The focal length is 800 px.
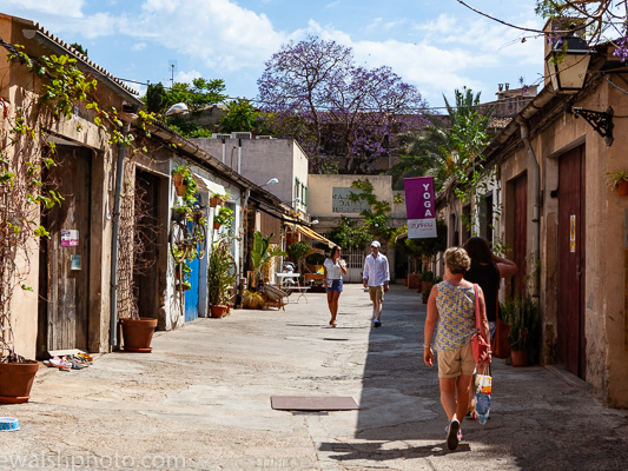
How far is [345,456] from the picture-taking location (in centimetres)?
590

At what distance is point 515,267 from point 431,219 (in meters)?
11.3

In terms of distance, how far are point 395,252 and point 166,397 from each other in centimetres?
3747

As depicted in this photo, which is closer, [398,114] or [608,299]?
[608,299]

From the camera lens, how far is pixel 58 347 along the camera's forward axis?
32.7 ft

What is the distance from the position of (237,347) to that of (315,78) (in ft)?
100

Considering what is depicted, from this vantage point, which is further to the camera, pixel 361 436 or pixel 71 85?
pixel 71 85

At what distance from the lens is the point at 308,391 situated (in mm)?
8836

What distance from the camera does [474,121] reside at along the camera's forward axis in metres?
16.0

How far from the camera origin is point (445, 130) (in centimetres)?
3718

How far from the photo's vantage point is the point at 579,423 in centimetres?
696

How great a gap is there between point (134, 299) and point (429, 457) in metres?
7.51

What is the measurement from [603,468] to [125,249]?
782cm

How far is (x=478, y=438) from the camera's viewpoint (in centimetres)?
644

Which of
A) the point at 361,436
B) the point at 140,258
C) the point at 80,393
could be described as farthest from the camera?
the point at 140,258

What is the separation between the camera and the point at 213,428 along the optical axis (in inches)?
265

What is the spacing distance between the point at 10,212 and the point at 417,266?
31.8 meters

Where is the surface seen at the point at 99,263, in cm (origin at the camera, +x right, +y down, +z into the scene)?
(-284, 37, 1056)

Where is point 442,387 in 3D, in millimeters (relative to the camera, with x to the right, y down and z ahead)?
(1007, 1196, 6282)

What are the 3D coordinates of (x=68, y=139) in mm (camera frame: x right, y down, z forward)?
(-2871, -1125, 9352)

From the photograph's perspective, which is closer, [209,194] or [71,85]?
[71,85]

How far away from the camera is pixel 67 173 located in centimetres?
1011

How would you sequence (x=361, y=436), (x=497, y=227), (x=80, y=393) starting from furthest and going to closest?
(x=497, y=227)
(x=80, y=393)
(x=361, y=436)
